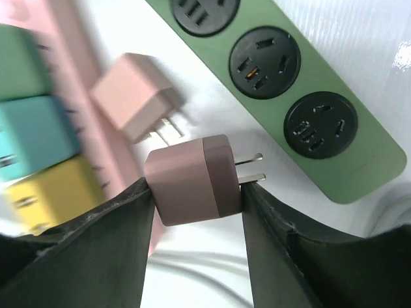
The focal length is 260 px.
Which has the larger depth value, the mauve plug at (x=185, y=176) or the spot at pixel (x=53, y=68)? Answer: The spot at pixel (x=53, y=68) is farther.
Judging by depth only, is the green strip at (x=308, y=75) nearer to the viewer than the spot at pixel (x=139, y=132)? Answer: Yes.
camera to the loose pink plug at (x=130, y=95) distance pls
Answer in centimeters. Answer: About 15.7 centimeters.
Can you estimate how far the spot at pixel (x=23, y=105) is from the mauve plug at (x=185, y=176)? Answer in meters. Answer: The distance is about 0.098 meters.
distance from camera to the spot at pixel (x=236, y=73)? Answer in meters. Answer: I'd estimate 0.137 meters.
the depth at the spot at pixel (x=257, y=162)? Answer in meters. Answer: I'd estimate 0.182 meters.
